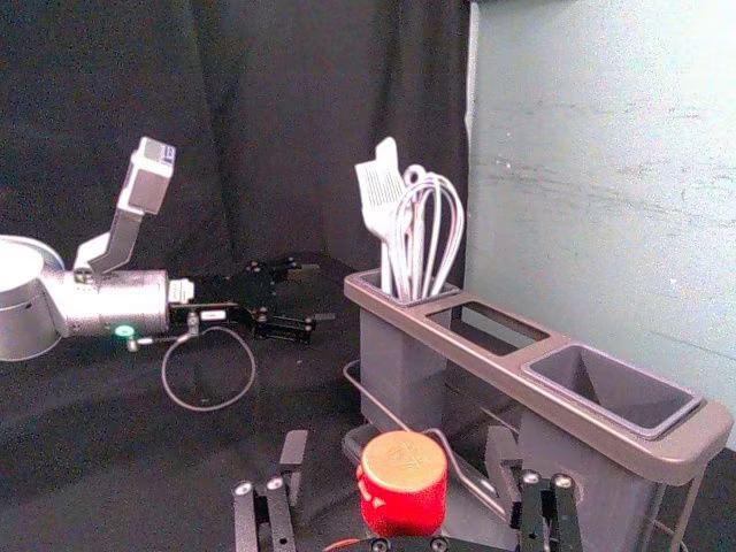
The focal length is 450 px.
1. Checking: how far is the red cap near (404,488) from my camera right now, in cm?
14.0
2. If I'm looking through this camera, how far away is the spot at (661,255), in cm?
69.0
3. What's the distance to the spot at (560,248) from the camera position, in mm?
824
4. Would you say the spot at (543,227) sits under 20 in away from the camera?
No
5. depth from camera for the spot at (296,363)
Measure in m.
0.533
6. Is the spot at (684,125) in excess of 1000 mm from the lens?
No
